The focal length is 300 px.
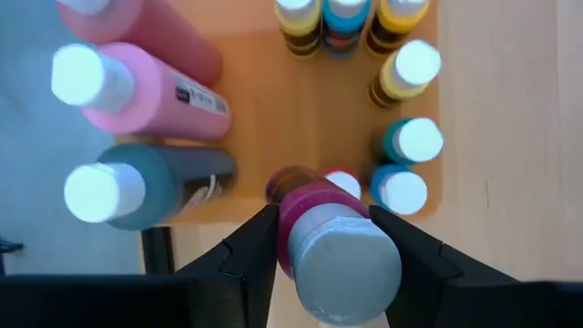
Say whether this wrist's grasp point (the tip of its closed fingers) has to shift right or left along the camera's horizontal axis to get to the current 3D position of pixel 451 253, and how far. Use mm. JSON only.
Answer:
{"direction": "right", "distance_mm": 27}

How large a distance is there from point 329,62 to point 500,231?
22.8 cm

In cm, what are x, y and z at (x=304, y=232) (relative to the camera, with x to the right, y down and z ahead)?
(0.3, 1.8, 8.1)

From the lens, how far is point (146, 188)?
0.16 m

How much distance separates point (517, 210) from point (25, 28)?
1.73 m

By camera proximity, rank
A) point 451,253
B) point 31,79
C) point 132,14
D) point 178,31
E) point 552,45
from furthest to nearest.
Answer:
1. point 31,79
2. point 552,45
3. point 178,31
4. point 132,14
5. point 451,253

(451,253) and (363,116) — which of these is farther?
(363,116)

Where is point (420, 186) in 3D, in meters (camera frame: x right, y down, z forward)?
(0.078, 0.012, 0.182)

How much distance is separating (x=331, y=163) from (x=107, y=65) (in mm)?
198

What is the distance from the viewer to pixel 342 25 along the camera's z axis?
20.7 cm

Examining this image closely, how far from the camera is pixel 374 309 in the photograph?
0.07 meters

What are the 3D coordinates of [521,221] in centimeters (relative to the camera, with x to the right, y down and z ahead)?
(21.3, 5.1, 27.4)

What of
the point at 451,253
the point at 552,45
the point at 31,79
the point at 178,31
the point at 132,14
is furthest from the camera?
the point at 31,79

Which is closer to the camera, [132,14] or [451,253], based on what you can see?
[451,253]

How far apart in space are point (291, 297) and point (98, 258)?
1273 millimetres

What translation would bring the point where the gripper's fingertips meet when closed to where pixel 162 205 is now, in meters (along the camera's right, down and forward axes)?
(-0.083, 0.002, 0.054)

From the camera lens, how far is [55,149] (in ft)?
4.03

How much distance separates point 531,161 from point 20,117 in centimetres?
168.8

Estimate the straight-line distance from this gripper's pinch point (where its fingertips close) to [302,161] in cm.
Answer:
18.0

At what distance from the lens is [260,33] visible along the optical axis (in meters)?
0.28

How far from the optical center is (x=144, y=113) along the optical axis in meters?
0.16

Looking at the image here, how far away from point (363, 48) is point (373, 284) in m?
0.25

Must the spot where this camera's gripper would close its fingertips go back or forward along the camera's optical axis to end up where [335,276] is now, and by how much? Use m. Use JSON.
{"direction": "back", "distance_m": 0.036}

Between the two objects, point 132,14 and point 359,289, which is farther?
point 132,14

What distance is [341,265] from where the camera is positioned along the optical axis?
0.240ft

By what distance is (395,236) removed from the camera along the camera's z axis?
8.0cm

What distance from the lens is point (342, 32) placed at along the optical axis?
0.22 meters
